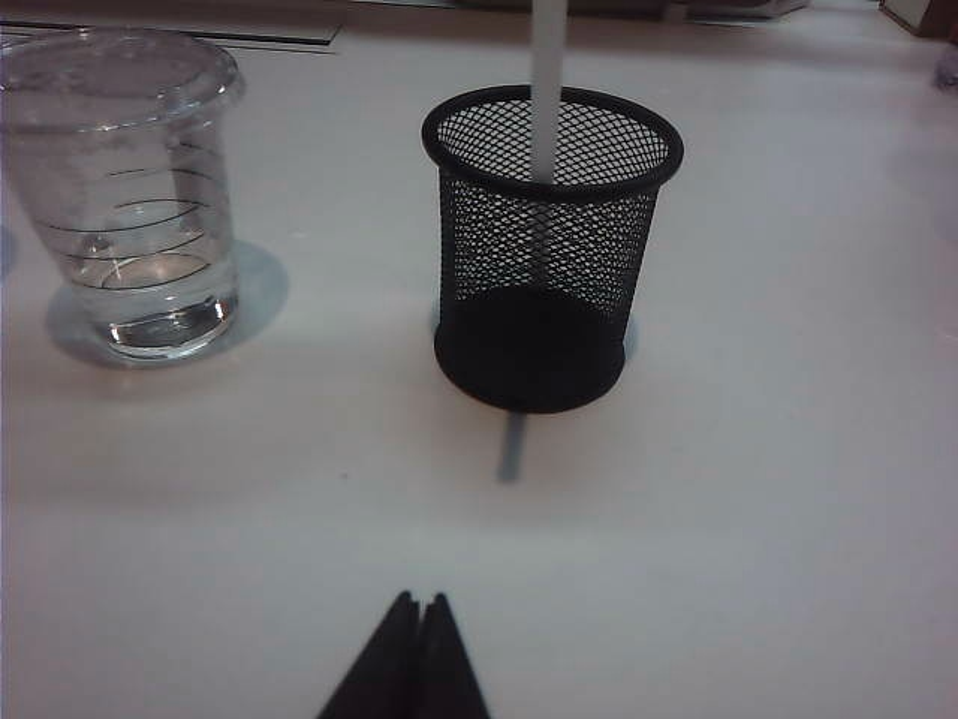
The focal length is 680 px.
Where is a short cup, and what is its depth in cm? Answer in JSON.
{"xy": [133, 195], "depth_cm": 23.0}
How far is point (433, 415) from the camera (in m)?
0.266
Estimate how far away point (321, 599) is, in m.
0.207
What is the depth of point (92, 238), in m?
0.238
